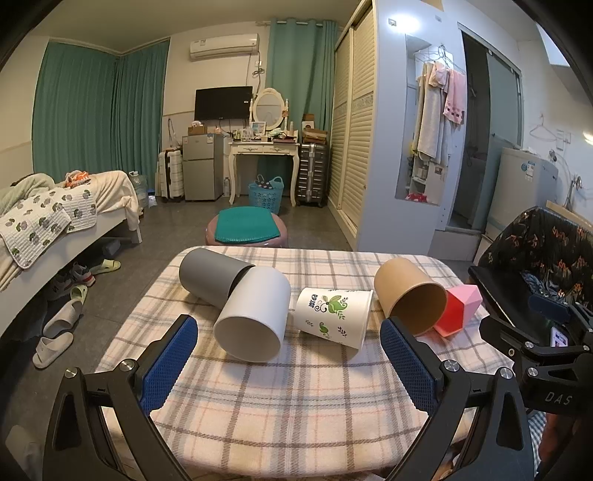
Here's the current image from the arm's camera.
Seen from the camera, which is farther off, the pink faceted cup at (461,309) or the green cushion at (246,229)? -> The green cushion sits farther back.
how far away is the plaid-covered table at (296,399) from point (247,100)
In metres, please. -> The distance is about 2.925 m.
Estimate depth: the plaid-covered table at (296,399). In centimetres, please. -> Estimated at 18.8 cm.
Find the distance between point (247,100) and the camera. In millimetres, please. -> Looks like 2268 mm.
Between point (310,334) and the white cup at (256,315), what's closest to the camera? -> It looks like the white cup at (256,315) is nearer.
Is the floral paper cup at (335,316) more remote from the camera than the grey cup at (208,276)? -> No.
